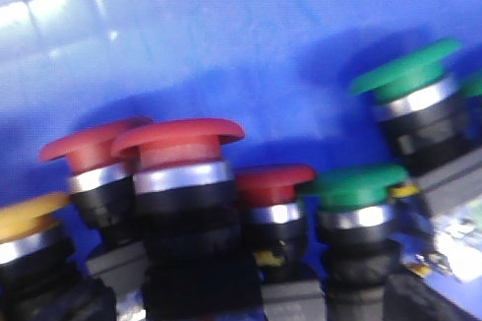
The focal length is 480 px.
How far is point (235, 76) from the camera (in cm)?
17.7
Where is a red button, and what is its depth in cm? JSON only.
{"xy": [187, 141], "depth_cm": 12.9}
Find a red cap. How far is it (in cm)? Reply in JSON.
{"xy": [86, 149], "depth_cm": 14.4}
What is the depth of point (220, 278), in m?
0.127
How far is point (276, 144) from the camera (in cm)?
17.9
